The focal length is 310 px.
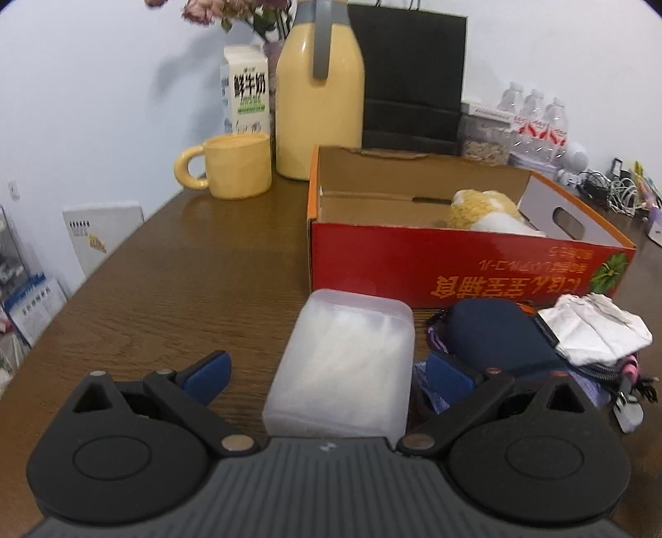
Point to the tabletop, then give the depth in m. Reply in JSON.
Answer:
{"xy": [166, 290], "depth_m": 0.240}

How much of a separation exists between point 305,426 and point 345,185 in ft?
1.085

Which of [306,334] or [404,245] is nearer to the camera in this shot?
[306,334]

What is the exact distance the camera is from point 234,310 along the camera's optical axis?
0.733 feet

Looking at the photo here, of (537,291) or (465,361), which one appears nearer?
(465,361)

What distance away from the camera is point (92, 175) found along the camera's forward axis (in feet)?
2.389

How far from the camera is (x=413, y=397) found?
0.528ft

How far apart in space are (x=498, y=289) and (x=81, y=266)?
133.1 cm

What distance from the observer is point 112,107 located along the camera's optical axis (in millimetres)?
607

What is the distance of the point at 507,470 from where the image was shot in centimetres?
4.4

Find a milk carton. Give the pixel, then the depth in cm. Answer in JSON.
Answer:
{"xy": [247, 93], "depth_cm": 45.5}

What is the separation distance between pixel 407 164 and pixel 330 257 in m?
0.247

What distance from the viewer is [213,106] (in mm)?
619

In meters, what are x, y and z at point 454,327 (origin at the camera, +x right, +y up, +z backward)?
(0.076, -0.031, -0.175)

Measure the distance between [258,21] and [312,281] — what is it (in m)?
0.526

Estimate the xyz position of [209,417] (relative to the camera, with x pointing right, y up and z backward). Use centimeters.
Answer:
(-3.0, -3.6, -6.8)

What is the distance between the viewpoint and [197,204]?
1.271ft

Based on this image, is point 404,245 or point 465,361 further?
point 404,245

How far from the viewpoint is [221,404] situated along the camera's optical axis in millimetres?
159
